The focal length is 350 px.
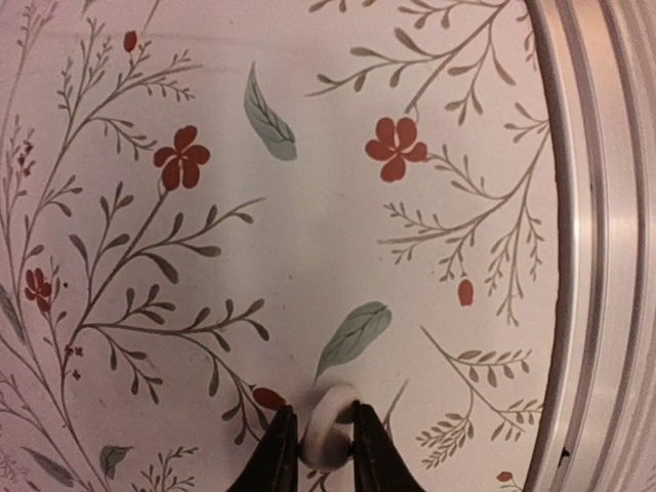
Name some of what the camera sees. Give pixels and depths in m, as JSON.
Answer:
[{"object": "glossy white earbud", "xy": [330, 439], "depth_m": 0.094}]

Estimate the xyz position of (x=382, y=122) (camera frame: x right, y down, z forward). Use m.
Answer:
(0.017, -0.034, 0.097)

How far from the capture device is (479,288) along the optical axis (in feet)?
0.334

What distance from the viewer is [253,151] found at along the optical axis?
9.6 cm

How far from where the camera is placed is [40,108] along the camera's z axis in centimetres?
9.1

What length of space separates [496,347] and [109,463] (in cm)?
15.4

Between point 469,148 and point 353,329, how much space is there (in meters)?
0.065

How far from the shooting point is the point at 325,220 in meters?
0.098

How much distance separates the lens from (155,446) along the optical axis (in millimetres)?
102

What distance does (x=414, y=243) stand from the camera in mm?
100

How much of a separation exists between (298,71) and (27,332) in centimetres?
13.6

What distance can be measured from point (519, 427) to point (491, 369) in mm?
34

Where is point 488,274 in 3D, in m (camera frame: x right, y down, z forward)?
(0.051, 0.010, 0.102)

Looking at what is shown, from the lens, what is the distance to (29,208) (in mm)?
93

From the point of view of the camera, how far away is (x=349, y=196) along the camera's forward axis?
0.322ft
